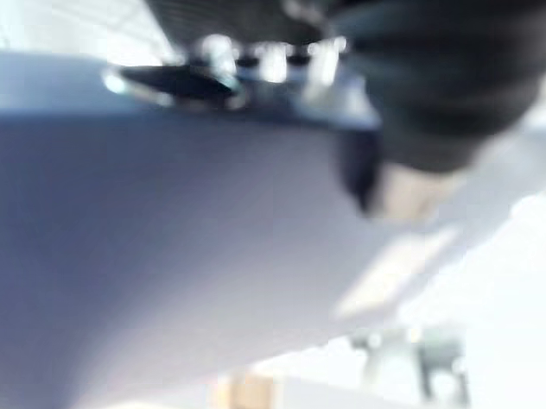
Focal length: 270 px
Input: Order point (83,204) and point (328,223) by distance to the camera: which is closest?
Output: point (83,204)
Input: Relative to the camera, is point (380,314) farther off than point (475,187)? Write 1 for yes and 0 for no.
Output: 1
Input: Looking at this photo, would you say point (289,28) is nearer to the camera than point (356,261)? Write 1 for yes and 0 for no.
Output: 1
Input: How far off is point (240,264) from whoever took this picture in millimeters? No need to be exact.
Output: 116
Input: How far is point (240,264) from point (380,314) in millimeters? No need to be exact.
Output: 164
